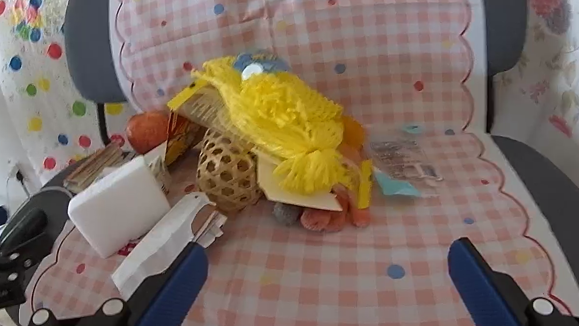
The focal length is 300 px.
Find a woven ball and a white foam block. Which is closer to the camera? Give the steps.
Woven ball: at (226, 178), depth ≈ 26.8 cm
White foam block: at (117, 212), depth ≈ 23.8 cm
Depths: 23.8 < 26.8
Answer: white foam block
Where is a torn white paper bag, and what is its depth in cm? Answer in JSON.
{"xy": [163, 248], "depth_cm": 23.1}
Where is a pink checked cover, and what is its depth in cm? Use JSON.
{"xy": [327, 296], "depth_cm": 21.5}
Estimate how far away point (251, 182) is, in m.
0.276
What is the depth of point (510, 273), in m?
0.212
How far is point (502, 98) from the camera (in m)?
0.689
